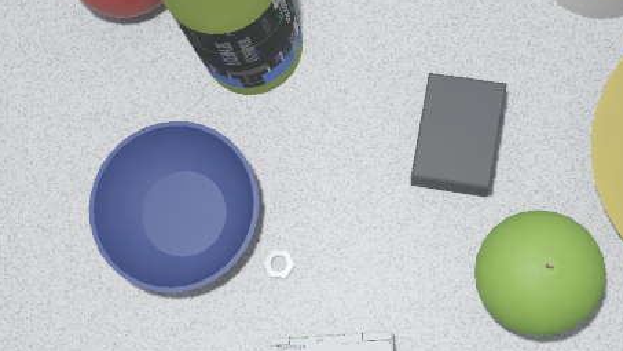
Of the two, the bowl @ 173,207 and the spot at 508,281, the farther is the bowl @ 173,207.
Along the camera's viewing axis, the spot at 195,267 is 548 millimetres out.
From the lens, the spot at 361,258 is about 550 millimetres away.
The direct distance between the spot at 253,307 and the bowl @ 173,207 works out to 80 millimetres.
